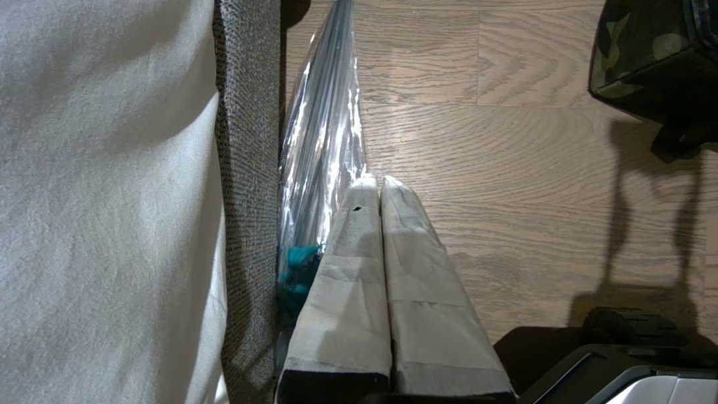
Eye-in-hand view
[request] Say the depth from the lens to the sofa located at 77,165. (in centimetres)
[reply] 12.7
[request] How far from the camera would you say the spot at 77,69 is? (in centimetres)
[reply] 12.4
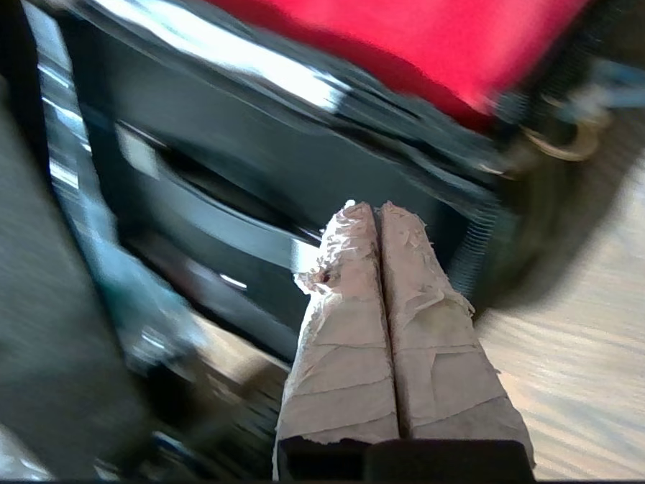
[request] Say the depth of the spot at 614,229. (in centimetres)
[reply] 29.1
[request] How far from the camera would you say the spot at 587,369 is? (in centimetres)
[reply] 35.0
